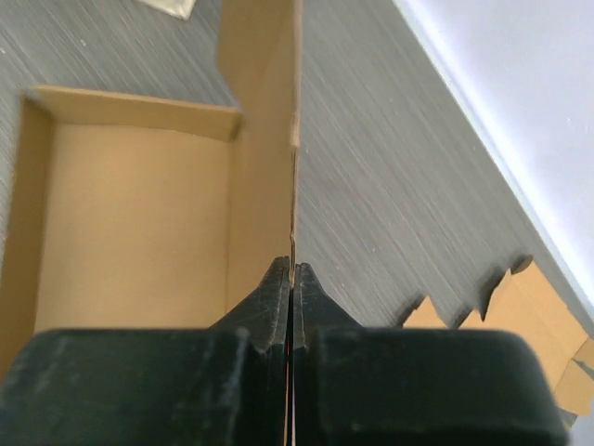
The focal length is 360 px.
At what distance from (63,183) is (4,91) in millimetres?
105

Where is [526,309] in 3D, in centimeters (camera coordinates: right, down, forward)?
(35.1, 13.4, 55.4)

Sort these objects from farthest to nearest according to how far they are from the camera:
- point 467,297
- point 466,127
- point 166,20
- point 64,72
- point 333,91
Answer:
point 466,127
point 467,297
point 333,91
point 166,20
point 64,72

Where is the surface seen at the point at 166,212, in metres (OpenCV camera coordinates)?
(-0.142, -0.011, 0.389)

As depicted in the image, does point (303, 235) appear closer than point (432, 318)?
Yes

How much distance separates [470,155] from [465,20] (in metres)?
0.192

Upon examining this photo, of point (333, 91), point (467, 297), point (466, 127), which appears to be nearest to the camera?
point (333, 91)

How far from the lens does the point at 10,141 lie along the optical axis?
350 millimetres

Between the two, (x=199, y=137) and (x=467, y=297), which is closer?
(x=199, y=137)

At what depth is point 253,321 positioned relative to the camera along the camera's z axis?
0.271ft

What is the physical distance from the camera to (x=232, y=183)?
41.0 centimetres

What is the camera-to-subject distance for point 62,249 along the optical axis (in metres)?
0.354

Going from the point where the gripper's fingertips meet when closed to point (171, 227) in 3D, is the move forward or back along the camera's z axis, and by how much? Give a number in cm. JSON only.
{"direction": "forward", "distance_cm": 24.0}

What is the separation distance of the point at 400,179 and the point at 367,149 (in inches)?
2.53

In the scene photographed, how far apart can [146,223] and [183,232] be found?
39 mm

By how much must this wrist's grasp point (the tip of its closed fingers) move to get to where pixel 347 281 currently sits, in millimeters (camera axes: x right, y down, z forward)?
(64, 55, 308)

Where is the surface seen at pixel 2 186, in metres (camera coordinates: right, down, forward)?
(-0.283, -0.035, 0.344)

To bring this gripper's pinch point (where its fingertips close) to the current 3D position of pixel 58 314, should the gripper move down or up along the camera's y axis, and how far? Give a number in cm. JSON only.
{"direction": "down", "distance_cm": 7.0}

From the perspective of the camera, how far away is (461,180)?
54.4 cm

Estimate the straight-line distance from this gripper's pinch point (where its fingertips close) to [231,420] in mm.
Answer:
114

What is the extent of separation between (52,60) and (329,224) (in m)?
0.349

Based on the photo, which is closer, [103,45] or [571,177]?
[103,45]

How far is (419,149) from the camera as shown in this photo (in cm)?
52.3

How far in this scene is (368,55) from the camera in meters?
0.513

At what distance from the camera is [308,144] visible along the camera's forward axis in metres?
0.462

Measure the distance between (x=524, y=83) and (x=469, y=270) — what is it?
0.905 feet

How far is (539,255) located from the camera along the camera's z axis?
1.914 feet
